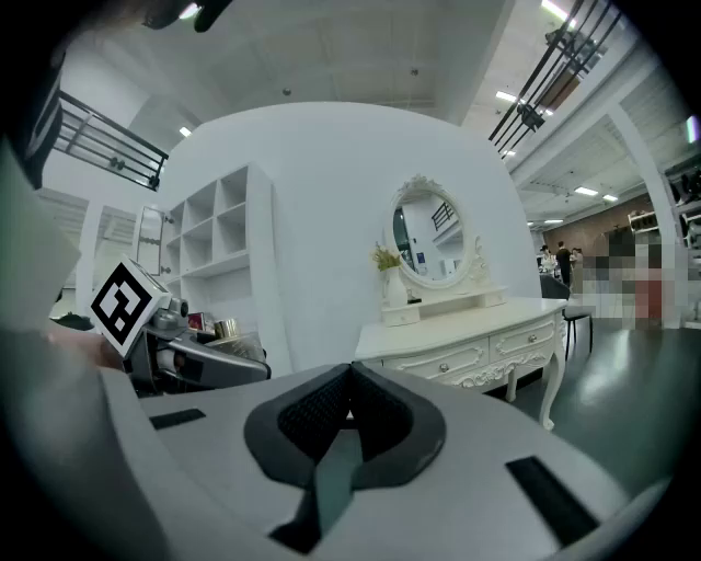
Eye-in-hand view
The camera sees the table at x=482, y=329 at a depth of forty-seven centimetres.
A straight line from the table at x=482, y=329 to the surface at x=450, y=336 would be twelve centimetres long.
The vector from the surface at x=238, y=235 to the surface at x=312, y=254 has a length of fifty-eight centimetres.
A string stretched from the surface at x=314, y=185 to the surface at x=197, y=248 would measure one hundred two centimetres.
